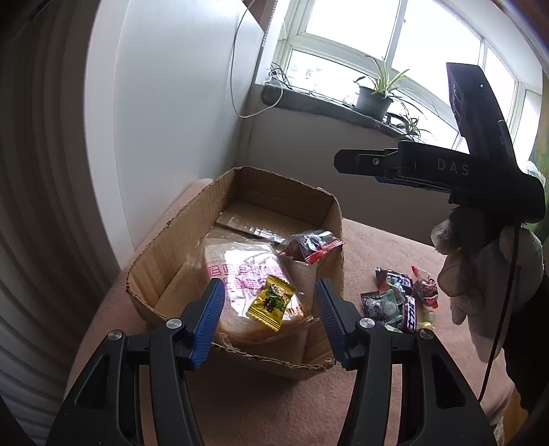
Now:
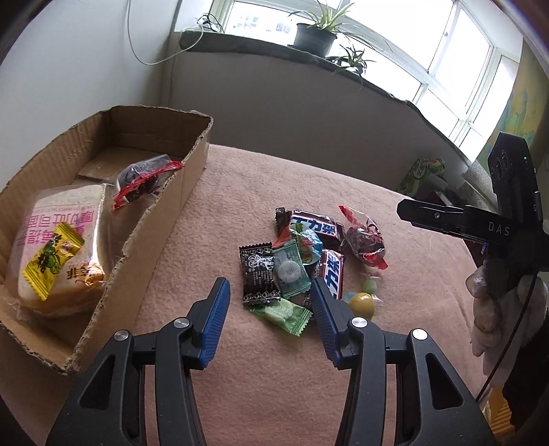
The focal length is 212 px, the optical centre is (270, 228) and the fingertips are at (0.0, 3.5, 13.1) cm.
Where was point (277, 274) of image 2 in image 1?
[383, 310]
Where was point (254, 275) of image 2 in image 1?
[373, 310]
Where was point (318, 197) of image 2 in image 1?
[394, 258]
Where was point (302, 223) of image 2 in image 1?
[393, 278]
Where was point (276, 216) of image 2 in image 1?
[376, 273]
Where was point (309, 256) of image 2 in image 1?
[399, 299]
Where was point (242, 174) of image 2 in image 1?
[347, 239]
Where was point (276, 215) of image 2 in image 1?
[376, 272]
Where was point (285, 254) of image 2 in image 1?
[387, 298]
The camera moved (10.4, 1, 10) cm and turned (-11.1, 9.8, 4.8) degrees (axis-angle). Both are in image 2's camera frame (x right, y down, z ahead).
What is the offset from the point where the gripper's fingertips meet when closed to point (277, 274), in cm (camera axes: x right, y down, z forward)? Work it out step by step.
Same point in image 1: (383, 310)
Lens distortion: too large to triangulate
Depth ≈ 16.9 cm
Right of the camera = (x − centre x) × depth / focal length = (277 − 270) × 16.9 / 212 = 0.6 cm
Down from the camera = (y − centre y) × depth / focal length = (274 − 228) × 16.9 / 212 = 3.7 cm
Offset = (right, down, depth) − fingertips = (0.6, 3.7, 16.9) − (0.0, 3.5, 13.1) = (0.6, 0.2, 3.8) cm
Between the fingers? no
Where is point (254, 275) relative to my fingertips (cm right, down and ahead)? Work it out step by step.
Same point in image 1: (373, 310)
Lens distortion: too large to triangulate
Depth ≈ 16.0 cm
Right of the camera = (x − centre x) × depth / focal length = (254 − 270) × 16.0 / 212 = -1.2 cm
Down from the camera = (y − centre y) × depth / focal length = (275 − 228) × 16.0 / 212 = 3.5 cm
Offset = (right, down, depth) − fingertips = (-1.2, 3.5, 16.0) − (0.0, 3.5, 13.1) = (-1.2, 0.0, 2.9) cm
Between the fingers? no
